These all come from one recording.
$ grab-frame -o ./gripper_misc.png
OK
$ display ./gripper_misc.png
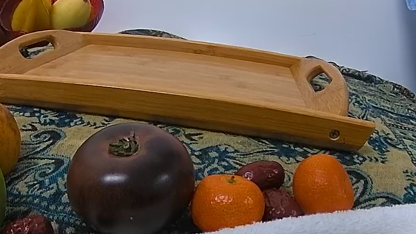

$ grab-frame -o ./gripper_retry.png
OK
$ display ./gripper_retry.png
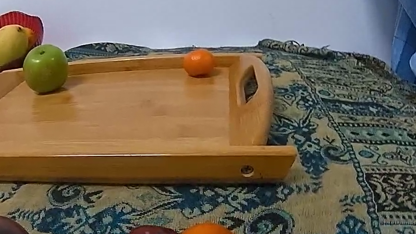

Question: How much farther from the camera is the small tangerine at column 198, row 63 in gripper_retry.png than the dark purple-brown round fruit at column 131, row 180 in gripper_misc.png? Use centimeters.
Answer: 24.2

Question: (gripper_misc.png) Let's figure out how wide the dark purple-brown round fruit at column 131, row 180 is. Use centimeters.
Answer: 6.2

